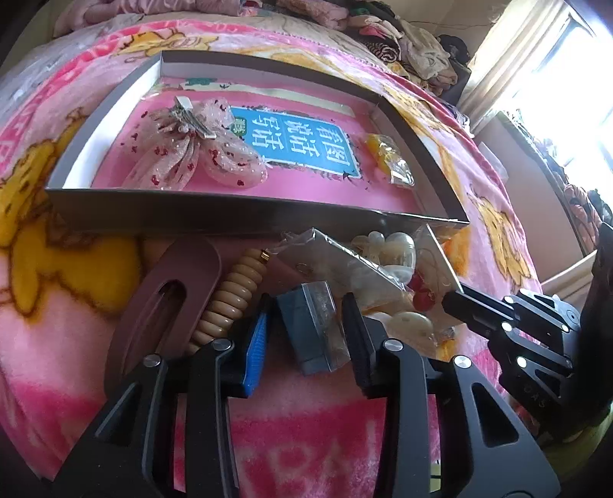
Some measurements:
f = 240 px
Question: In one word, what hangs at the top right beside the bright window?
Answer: Curtain

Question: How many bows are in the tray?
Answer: Just one

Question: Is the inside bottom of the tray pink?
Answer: Yes, the bottom of the tray is pink.

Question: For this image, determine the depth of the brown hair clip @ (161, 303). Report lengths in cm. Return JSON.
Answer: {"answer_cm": 8.9}

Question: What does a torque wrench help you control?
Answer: How tightly a bolt is turned

